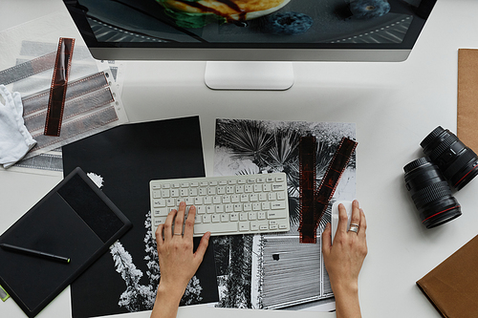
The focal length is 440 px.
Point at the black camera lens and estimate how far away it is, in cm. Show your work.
Position in the image: (430, 193)
Endpoints: (414, 160), (445, 222)
Span in pixels = sqrt((445 - 414)^2 + (222 - 160)^2) = 69 px
Actual span: about 13.5 cm
Depth = focal length * actual span / span in pixels = 440 * 13.5 / 69 = 86.1 cm
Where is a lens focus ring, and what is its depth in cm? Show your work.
Position in the image: (431, 193)
Endpoints: (413, 201), (448, 186)
Span in pixels = sqrt((448 - 413)^2 + (201 - 186)^2) = 38 px
Actual span: about 7.5 cm
Depth = focal length * actual span / span in pixels = 440 * 7.5 / 38 = 86.8 cm
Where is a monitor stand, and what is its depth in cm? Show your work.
Position in the image: (249, 75)
Endpoints: (205, 74), (293, 75)
Span in pixels = sqrt((293 - 205)^2 + (75 - 74)^2) = 88 px
Actual span: about 19.2 cm
Depth = focal length * actual span / span in pixels = 440 * 19.2 / 88 = 96.0 cm
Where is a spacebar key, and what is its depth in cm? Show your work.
Position in the image: (215, 227)
Endpoints: (194, 228), (236, 227)
Span in pixels = sqrt((236 - 194)^2 + (228 - 227)^2) = 42 px
Actual span: about 8.6 cm
Depth = focal length * actual span / span in pixels = 440 * 8.6 / 42 = 90.1 cm
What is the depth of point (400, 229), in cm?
90.2
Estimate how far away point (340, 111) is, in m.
0.956
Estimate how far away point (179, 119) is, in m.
0.954
